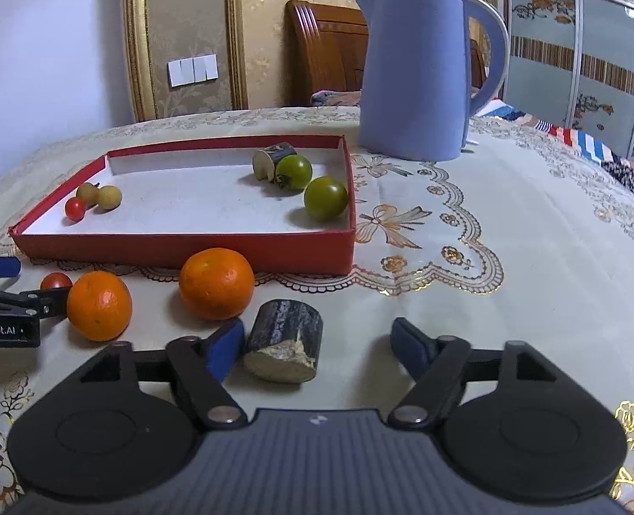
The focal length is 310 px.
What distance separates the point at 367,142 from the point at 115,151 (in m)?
0.338

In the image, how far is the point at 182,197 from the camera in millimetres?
291

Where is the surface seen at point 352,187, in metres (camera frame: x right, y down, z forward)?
(0.026, -0.052, 0.230)

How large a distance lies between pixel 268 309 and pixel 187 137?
0.452 meters

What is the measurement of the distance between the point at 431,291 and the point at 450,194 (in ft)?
0.478

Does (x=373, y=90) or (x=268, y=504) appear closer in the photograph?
(x=268, y=504)

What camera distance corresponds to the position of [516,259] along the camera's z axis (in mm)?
210

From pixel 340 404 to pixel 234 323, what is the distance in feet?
0.196

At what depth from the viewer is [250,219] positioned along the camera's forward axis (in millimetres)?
256

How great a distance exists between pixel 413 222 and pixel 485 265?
0.071m

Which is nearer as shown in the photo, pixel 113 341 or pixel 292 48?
pixel 113 341

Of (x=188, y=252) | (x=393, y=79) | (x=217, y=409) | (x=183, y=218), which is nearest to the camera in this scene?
(x=217, y=409)

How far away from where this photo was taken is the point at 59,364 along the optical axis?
13.7 cm

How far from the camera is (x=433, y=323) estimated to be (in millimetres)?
168

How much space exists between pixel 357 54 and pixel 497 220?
50.16 inches

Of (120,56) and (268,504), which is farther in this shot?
(120,56)

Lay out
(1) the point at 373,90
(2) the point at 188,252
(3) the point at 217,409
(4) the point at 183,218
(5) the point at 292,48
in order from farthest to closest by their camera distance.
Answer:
(5) the point at 292,48 → (1) the point at 373,90 → (4) the point at 183,218 → (2) the point at 188,252 → (3) the point at 217,409

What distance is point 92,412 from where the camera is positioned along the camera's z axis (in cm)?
4.8

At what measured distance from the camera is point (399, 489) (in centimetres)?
3.9

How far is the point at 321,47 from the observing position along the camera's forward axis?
3.502ft

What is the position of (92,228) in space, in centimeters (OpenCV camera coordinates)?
(-22.1, -2.7, 25.6)

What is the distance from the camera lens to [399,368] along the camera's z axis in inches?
5.77

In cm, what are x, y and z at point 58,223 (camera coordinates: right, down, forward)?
(-28.5, -3.4, 26.2)
